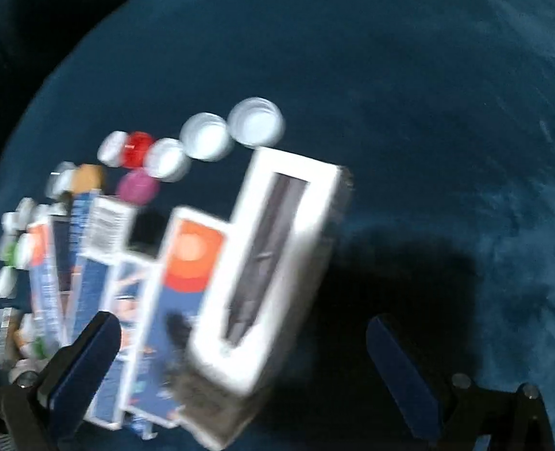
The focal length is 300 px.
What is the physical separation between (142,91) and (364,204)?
23.8 centimetres

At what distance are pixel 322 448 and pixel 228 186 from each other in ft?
0.556

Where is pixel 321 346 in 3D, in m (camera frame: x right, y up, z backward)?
(0.025, -0.064, -0.148)

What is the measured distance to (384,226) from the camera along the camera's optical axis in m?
0.152

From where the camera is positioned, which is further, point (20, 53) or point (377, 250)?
point (20, 53)

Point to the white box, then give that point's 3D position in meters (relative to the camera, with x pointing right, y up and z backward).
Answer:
(268, 277), at (-0.003, -0.021, -0.120)

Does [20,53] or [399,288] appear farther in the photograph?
[20,53]

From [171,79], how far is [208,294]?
8.51 inches

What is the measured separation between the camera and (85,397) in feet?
0.215

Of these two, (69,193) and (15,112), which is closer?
(69,193)

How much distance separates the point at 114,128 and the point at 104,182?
69 mm

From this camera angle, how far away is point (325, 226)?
0.122m

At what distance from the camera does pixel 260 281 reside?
0.121 meters

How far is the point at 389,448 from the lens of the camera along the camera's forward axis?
4.73 inches

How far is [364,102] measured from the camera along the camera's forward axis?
0.575ft

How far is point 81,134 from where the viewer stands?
0.899ft

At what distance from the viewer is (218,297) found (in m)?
0.126

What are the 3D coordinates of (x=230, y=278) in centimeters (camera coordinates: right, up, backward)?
(-2.0, -2.3, -12.5)
